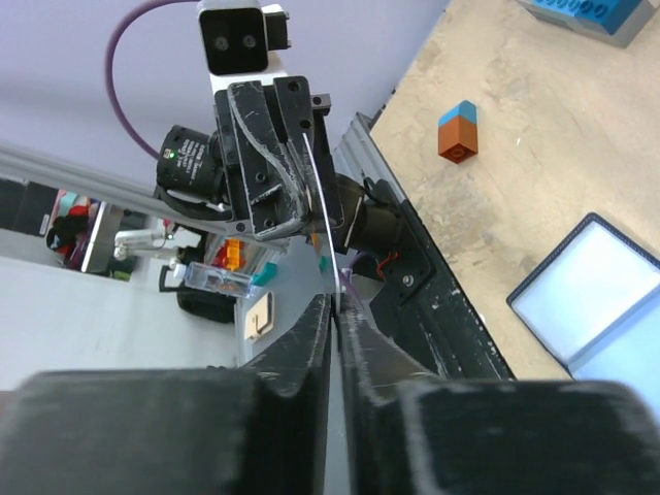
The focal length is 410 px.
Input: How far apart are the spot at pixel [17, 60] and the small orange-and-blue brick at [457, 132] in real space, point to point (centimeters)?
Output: 60.4
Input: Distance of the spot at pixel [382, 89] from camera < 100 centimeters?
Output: Yes
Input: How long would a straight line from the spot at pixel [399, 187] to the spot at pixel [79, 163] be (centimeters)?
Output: 53.6
